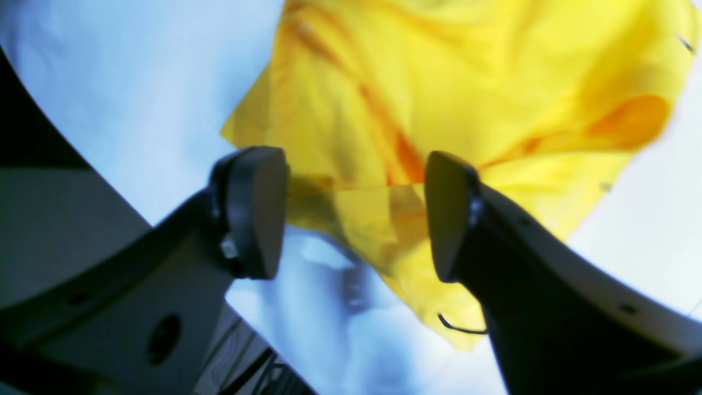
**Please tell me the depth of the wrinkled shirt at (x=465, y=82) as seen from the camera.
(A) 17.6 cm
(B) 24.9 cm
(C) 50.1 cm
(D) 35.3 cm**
A

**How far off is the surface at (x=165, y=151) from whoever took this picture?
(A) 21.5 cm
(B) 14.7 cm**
A

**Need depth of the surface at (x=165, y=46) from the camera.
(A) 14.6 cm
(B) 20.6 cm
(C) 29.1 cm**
B

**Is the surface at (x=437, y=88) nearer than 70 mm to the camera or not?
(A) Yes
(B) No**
B

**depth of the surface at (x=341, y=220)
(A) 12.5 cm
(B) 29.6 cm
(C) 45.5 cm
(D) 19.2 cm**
D

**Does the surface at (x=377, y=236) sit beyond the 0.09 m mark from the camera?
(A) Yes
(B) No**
A

